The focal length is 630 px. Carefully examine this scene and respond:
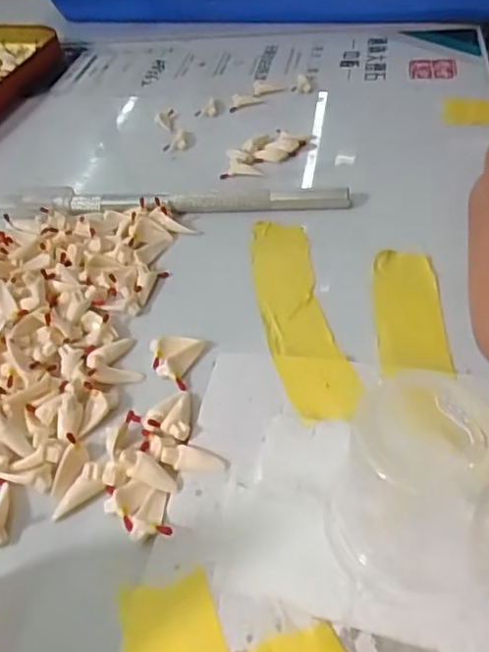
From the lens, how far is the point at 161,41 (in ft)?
1.212

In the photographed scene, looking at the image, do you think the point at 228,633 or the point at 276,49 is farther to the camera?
the point at 276,49

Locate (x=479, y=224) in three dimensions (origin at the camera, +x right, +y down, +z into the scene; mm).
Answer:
(36, -15, 94)

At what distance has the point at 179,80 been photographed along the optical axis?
333 mm

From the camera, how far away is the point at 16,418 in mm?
178

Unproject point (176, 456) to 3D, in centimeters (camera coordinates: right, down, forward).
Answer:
(-1.7, 3.3, 16.4)

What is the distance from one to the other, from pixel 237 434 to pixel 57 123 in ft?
0.726

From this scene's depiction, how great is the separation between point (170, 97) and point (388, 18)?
0.435ft

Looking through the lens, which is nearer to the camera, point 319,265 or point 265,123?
point 319,265

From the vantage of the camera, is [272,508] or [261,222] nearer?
[272,508]

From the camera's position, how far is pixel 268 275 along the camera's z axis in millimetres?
213

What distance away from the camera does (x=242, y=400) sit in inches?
6.98

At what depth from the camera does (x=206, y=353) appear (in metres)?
0.191

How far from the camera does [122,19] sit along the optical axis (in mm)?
391

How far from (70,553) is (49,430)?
0.114ft

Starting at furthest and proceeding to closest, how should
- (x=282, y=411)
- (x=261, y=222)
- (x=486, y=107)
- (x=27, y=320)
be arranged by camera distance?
(x=486, y=107) → (x=261, y=222) → (x=27, y=320) → (x=282, y=411)

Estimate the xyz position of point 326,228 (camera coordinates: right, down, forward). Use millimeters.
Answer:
(30, -36, 226)

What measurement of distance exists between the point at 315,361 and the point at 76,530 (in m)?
0.077

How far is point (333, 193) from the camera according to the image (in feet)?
0.757

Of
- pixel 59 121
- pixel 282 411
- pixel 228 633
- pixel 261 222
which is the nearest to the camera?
pixel 228 633

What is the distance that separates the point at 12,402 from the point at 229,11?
0.283 meters

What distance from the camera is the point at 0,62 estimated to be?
37.2 centimetres
